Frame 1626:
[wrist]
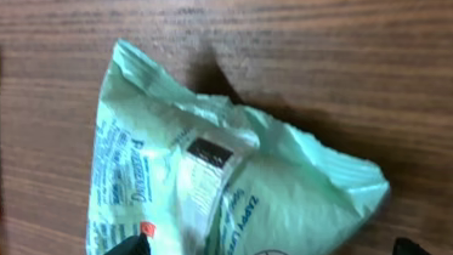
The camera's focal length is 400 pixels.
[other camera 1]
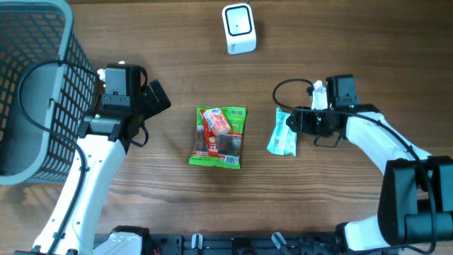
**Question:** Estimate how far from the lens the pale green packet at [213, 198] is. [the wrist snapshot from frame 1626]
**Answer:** I'd estimate 8.9 centimeters.

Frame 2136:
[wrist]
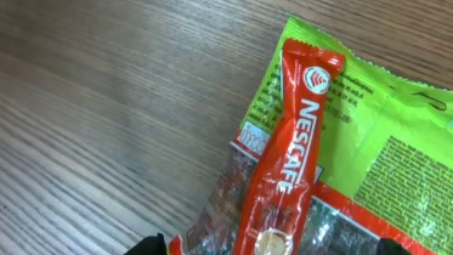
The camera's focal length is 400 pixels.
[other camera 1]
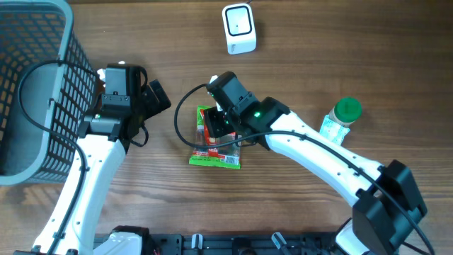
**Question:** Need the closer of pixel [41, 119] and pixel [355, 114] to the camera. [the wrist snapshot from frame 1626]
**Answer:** Pixel [355, 114] is the nearer one.

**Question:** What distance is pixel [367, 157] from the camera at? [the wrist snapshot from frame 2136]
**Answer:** 19.3 centimeters or so.

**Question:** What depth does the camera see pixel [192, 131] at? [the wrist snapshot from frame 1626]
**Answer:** Close to 9.7 centimeters.

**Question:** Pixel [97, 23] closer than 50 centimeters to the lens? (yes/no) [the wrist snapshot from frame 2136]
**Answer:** yes

